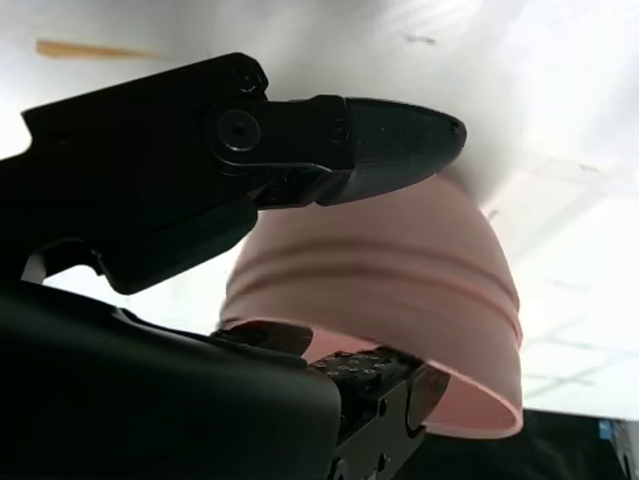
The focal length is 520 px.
Operator: how much further is the surface at 554,258 than the surface at 136,75 from the cam
Answer in centimeters. Use a full sentence.
Robot: Depth-wise, the surface at 554,258 exceeds the surface at 136,75 by 10.3 cm.
Operator: How much distance separates the camera from the surface at 316,75? Answer in centimeters. Use a full sentence.
Robot: From the lens, the surface at 316,75 is about 19.7 cm away.
Operator: What depth does the camera see the surface at 558,7 at? Answer in centimeters. Use a full sentence.
Robot: The z-distance from the camera to the surface at 558,7 is 16.3 cm.
Operator: Which is farther out, the surface at 596,318 or the surface at 396,163? Use a full sentence.
Robot: In this photo, of the surface at 596,318 and the surface at 396,163, the more distant one is the surface at 596,318.
Operator: i need the depth for the surface at 400,146
Answer in centimeters. Use a full sentence.
Robot: The camera is separated from the surface at 400,146 by 10.5 cm.
Operator: what is distance between the surface at 400,146 and the surface at 396,163
Answer in centimeters. Use a full sentence.
Robot: The surface at 396,163 lies at a distance from the surface at 400,146 of about 0.4 cm.
